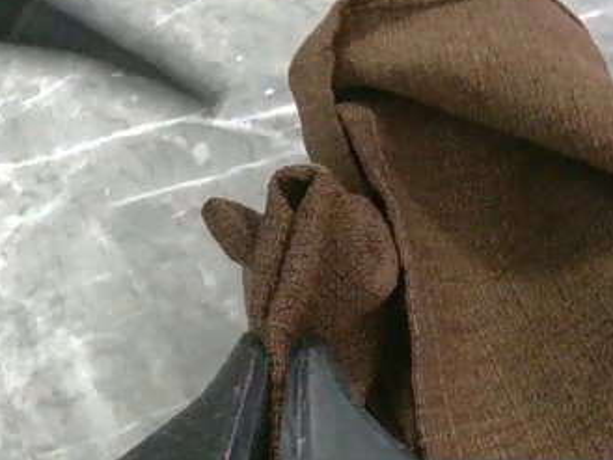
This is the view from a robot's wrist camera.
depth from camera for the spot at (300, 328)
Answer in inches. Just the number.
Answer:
5.3
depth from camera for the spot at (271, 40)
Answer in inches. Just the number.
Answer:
10.5
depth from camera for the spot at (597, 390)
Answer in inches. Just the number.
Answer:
5.6
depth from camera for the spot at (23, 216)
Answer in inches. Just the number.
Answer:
9.7
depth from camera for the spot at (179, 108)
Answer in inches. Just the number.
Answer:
10.2
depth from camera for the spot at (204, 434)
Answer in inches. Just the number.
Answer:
3.7
